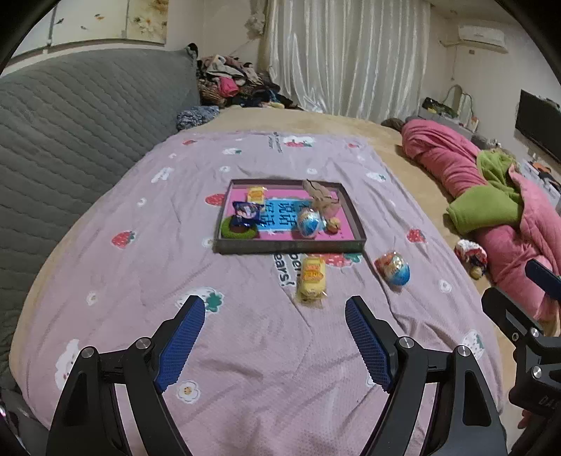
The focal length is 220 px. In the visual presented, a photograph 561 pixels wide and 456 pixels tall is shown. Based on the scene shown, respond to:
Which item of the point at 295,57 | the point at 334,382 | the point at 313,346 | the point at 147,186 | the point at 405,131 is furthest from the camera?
the point at 295,57

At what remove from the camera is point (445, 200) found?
2.101 ft

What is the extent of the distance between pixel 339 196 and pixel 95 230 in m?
0.655

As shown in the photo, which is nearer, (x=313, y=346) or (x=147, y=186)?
(x=313, y=346)

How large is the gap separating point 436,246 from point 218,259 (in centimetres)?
52.3

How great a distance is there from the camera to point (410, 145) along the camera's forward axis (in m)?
0.833

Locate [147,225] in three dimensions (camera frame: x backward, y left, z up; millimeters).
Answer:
(-445, 307, 35)

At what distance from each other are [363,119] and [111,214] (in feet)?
9.649

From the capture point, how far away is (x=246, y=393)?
224 millimetres

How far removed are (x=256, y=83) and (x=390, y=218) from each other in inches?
73.31

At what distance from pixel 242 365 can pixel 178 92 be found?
1.514 metres

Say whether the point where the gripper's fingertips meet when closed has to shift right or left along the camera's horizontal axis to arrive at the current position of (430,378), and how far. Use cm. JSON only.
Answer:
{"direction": "right", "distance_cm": 6.2}

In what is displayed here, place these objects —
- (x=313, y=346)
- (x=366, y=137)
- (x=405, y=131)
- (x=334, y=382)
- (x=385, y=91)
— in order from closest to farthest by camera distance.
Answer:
1. (x=334, y=382)
2. (x=313, y=346)
3. (x=405, y=131)
4. (x=366, y=137)
5. (x=385, y=91)

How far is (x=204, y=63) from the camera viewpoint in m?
1.469

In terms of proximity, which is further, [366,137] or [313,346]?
[366,137]

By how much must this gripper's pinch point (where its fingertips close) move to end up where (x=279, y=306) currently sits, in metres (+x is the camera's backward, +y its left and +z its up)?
(-0.201, -0.005, -0.070)

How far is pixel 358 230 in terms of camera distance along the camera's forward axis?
46.2 centimetres

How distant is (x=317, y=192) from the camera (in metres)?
0.474

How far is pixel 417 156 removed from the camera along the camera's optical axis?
32.84 inches

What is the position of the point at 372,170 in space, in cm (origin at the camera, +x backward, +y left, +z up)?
(-71.2, -35.0, 25.5)

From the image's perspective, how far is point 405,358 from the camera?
6.3cm

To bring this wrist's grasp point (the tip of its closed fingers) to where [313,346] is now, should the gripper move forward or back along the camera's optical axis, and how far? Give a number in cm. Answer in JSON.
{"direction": "forward", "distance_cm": 14.8}

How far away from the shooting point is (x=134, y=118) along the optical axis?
704 mm

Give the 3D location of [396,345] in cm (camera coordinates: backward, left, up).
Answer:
(-7.1, -4.9, -4.3)

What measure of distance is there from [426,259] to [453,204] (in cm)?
30.9

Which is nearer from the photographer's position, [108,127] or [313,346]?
[313,346]

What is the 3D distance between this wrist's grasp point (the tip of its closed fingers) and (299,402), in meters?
0.194
